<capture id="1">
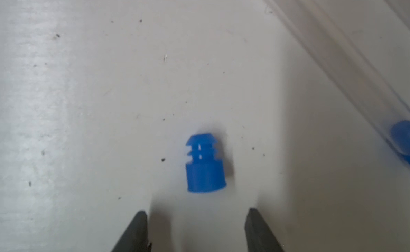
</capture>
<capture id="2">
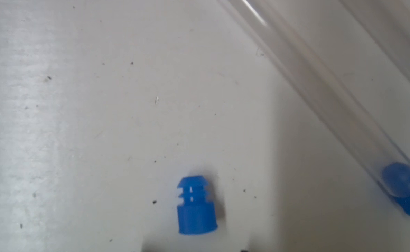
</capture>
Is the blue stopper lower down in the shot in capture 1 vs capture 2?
no
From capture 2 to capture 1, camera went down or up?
down
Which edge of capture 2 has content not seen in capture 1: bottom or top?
top
